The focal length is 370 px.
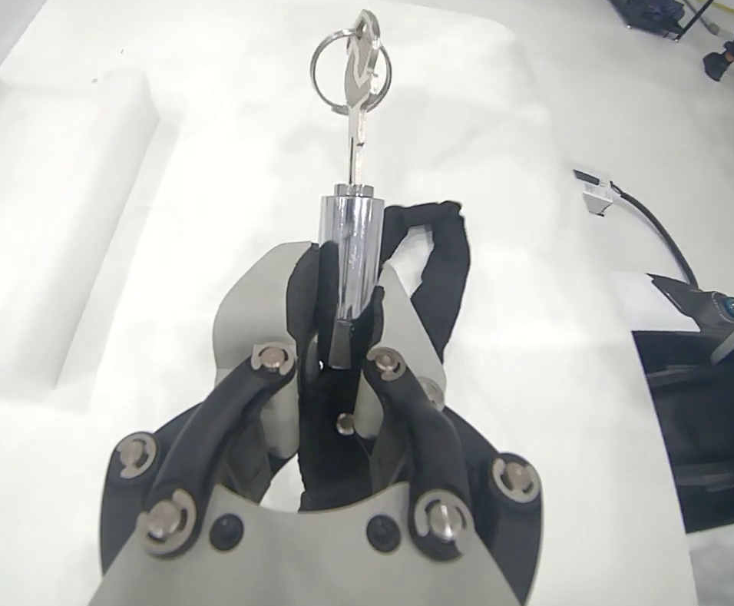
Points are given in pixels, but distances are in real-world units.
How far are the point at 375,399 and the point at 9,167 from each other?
34.2 centimetres

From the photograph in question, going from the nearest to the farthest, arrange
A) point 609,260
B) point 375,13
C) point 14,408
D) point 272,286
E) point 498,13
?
point 272,286 < point 14,408 < point 375,13 < point 609,260 < point 498,13

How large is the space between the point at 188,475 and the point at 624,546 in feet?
1.031

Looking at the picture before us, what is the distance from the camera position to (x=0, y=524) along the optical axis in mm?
175

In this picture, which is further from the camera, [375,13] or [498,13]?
[498,13]

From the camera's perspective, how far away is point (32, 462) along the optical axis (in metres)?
0.191

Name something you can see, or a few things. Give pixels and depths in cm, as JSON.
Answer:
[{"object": "key", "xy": [358, 91], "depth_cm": 12.2}, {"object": "chrome lock cylinder", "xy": [352, 244], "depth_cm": 11.0}, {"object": "white tray", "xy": [138, 115], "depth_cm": 26.6}]

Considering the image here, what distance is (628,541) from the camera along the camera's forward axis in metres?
0.268

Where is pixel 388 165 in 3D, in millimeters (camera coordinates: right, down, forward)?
(21, -131, 348)

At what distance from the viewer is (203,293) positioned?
0.257 m

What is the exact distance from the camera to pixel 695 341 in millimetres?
720

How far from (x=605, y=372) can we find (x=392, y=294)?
0.903 ft

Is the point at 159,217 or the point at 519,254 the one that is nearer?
the point at 159,217

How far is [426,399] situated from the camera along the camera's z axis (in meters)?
0.083

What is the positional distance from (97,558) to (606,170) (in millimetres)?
1786

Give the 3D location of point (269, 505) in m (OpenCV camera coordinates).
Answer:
(-0.058, 0.120, 0.218)

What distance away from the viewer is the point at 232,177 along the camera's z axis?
30.1 cm

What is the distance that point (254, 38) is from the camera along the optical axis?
1.235 feet
